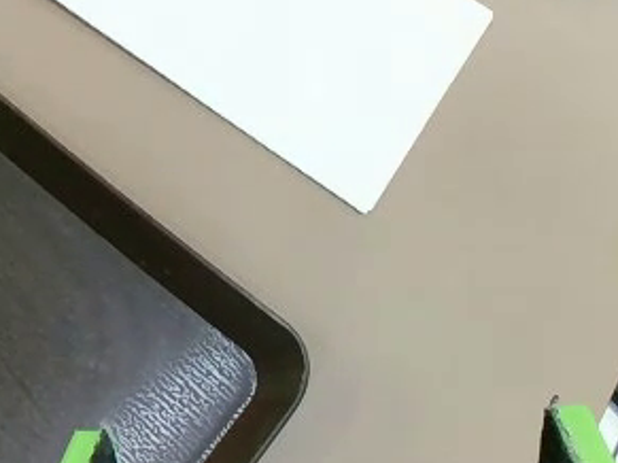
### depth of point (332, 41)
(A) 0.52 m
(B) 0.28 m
(A)

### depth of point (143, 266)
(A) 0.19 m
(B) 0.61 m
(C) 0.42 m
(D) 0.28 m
(C)

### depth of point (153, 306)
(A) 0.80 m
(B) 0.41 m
(B)

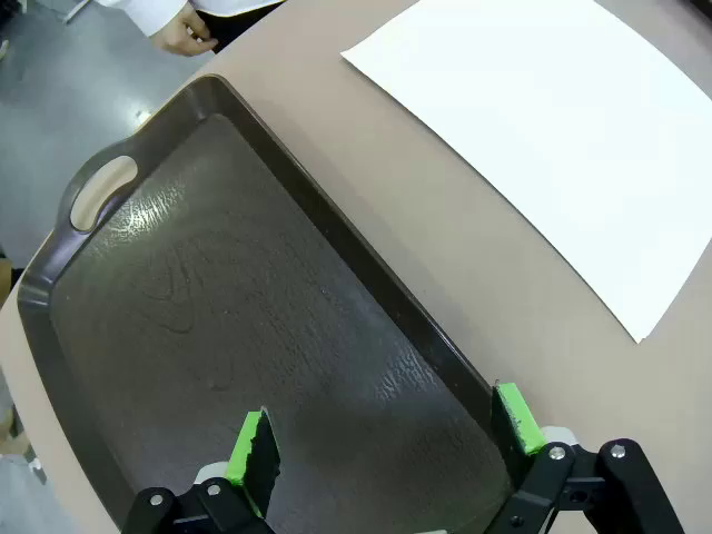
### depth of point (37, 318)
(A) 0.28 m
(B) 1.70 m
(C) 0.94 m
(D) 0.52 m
(A)

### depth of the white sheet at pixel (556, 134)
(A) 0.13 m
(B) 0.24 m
(B)

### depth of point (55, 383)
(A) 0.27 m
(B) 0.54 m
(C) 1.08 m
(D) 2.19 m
(A)

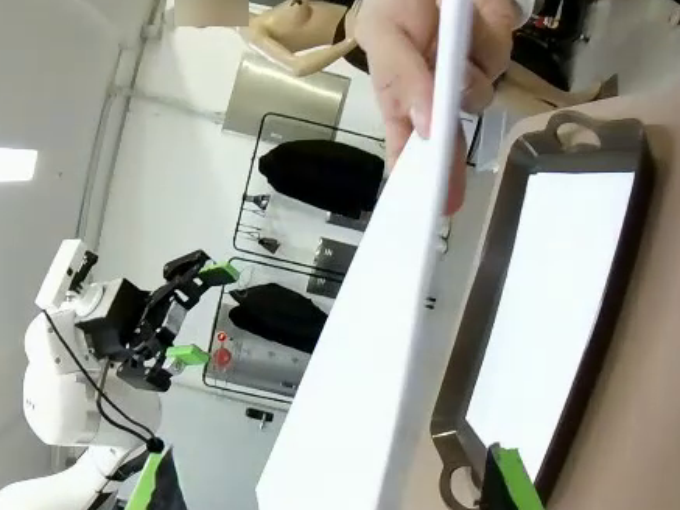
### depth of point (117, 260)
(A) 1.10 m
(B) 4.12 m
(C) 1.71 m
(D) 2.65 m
(B)

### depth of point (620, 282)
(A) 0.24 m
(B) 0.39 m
(B)

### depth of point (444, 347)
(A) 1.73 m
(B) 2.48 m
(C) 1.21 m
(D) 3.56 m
(D)

